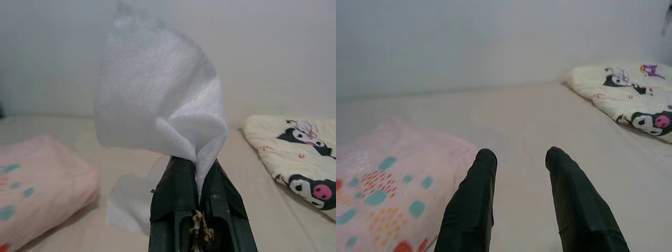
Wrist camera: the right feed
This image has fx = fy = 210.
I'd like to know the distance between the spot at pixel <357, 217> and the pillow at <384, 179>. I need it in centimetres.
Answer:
It's about 7.0 centimetres.
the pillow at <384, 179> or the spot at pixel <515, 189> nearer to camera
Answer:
That's the pillow at <384, 179>.
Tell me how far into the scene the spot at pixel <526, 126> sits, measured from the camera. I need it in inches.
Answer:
30.5 inches, roughly.
